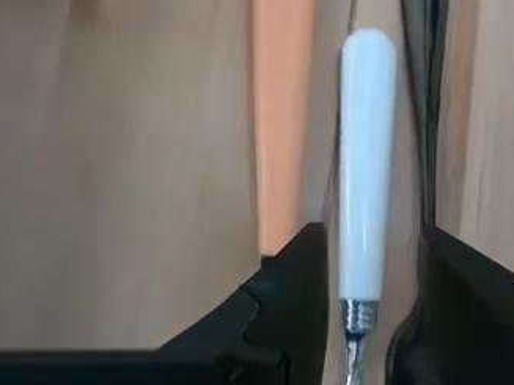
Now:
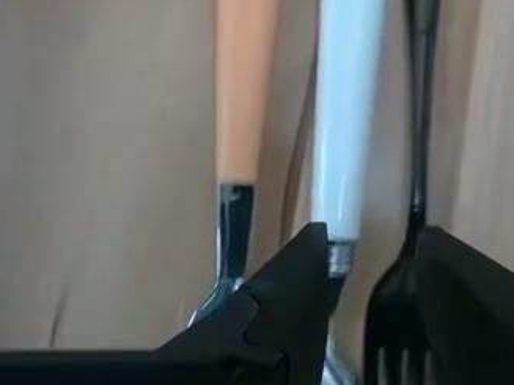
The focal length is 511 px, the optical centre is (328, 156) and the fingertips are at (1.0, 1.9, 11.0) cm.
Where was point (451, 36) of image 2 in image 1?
[450, 123]
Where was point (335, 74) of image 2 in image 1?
[354, 148]
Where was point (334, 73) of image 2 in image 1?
[353, 147]
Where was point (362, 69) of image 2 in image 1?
[380, 153]
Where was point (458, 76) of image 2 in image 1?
[455, 158]
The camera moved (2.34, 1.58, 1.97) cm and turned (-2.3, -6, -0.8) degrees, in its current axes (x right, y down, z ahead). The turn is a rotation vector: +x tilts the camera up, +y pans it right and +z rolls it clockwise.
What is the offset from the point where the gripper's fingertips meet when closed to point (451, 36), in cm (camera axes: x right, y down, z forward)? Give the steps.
In image 1: (450, 123)
Lens distortion: small
Corrected for the turn = (450, 123) rotated by (2.3, 6, 0.8) degrees = (509, 103)
Shift in y = 103 − 36 = 67 px
Pixels from centre = 103 − 156 = -53 px
Depth = (focal length × move down − pixels from centre × move ahead) ÷ shift = (511 × 1.58 − (-53) × 1.97) ÷ 67 = (807.38 − (-104.41)) ÷ 67 = 911.79 ÷ 67 = 13.6 cm
Right of the camera = (x − centre x) × depth ÷ focal length = (451 − 328) × 13.6 ÷ 511 = 3.3 cm
Down from the camera = (y − centre y) × depth ÷ focal length = (36 − 156) × 13.6 ÷ 511 = -3.2 cm
Offset = (right, down, depth) − fingertips = (3.3, -3.2, 13.6) − (1.0, 1.9, 11.0) = (2.3, -5.1, 2.6) cm
Is that point where the fingertips would close? no
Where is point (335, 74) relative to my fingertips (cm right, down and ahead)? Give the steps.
In image 1: (354, 148)
Lens distortion: small
Corrected for the turn = (354, 148) rotated by (2.3, 6, 0.8) degrees = (408, 128)
Shift in x = 408 − 335 = 73 px
Pixels from centre = 408 − 328 = 80 px
Depth = (focal length × move right − pixels from centre × move ahead) ÷ shift = (511 × 2.34 − 80 × 1.97) ÷ 73 = (1195.74 − 157.6) ÷ 73 = 1038.14 ÷ 73 = 14.2 cm
Right of the camera = (x − centre x) × depth ÷ focal length = (335 − 328) × 14.2 ÷ 511 = 0.2 cm
Down from the camera = (y − centre y) × depth ÷ focal length = (74 − 156) × 14.2 ÷ 511 = -2.3 cm
Offset = (right, down, depth) − fingertips = (0.2, -2.3, 14.2) − (1.0, 1.9, 11.0) = (-0.8, -4.2, 3.2) cm
Is that point where the fingertips would close? no
